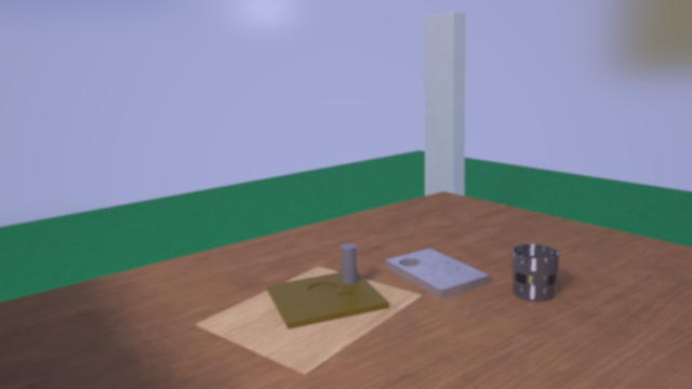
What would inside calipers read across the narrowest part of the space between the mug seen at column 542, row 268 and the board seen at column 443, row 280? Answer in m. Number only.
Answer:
0.04
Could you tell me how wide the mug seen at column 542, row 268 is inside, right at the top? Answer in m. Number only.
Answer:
0.07
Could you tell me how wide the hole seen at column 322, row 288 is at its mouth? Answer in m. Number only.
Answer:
0.05
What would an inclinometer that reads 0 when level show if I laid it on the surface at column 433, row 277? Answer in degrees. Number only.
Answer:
1
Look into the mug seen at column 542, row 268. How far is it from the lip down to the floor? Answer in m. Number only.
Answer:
0.07
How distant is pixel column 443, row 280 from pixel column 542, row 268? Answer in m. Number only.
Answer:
0.17
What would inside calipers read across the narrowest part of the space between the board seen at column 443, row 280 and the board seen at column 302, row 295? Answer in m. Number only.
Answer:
0.07
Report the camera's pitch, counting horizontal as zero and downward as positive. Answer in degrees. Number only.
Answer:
14
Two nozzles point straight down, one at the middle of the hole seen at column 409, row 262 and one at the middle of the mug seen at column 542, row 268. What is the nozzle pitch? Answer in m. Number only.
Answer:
0.23
